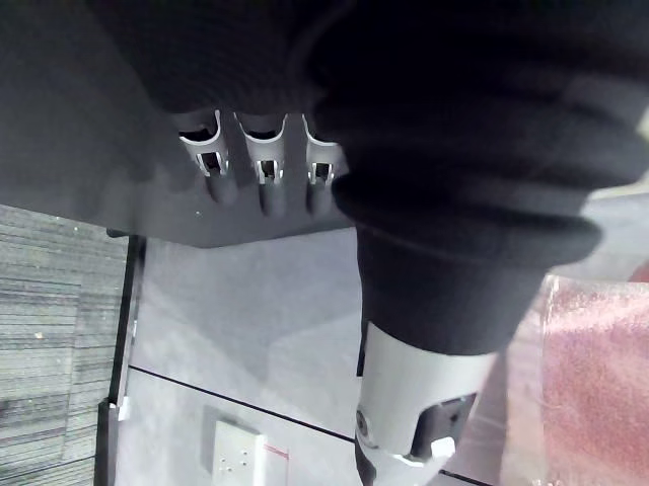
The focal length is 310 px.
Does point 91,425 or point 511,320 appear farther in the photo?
point 91,425

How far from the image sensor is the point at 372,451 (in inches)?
4.67

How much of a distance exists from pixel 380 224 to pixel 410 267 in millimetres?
11

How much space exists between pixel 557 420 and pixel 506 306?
9.79 inches

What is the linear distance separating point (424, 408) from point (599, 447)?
22.9 cm

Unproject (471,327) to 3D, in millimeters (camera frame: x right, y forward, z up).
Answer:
(29, 65, -16)

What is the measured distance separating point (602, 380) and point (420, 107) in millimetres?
287

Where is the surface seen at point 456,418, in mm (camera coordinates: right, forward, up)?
(37, 90, -49)

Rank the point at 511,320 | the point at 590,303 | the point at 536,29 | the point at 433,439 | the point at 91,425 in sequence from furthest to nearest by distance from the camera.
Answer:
1. the point at 91,425
2. the point at 590,303
3. the point at 433,439
4. the point at 511,320
5. the point at 536,29

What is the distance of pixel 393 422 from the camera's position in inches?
3.98

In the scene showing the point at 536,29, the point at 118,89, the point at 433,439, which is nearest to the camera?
the point at 536,29

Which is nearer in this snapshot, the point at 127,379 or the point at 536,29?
the point at 536,29

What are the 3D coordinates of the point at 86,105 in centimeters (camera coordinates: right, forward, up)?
(-15.0, 18.6, 9.0)

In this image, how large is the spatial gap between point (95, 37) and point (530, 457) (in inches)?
14.94

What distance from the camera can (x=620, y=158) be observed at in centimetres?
4.8

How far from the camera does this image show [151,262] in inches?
26.47

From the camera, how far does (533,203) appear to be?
0.164ft

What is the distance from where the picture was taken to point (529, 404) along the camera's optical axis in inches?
9.82

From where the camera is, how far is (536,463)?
236 mm

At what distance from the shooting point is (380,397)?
0.303 feet

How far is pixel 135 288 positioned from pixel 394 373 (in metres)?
0.738

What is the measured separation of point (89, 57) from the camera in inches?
5.63

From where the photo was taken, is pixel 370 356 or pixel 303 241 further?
pixel 303 241
